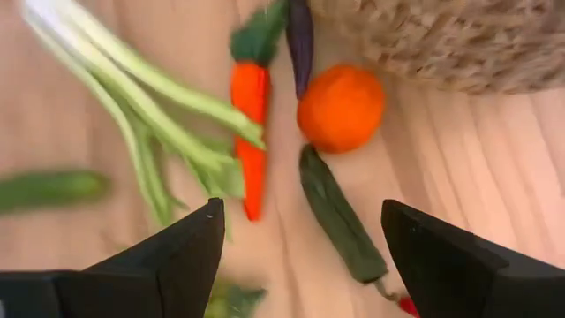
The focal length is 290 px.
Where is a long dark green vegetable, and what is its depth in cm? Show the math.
Position in the image: (336, 216)
Opposite edges: (300, 157), (375, 281)
Size in the image = √((375 − 300)² + (281 − 157)²) = 145 px
Real size ≈ 12.9 cm
Depth = focal length × real size ÷ size in the image = 290 × 12.9 ÷ 145 = 25.8 cm
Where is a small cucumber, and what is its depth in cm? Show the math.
Position in the image: (36, 189)
Opposite edges: (51, 171), (55, 206)
Size in the image = √((55 − 51)² + (206 − 171)²) = 35 px
Real size ≈ 3.5 cm
Depth = focal length × real size ÷ size in the image = 290 × 3.5 ÷ 35 = 29.0 cm
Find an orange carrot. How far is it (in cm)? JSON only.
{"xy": [250, 76], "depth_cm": 27.3}
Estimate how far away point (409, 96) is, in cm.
28.3
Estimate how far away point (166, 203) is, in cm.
28.4
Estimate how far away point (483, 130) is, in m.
0.271
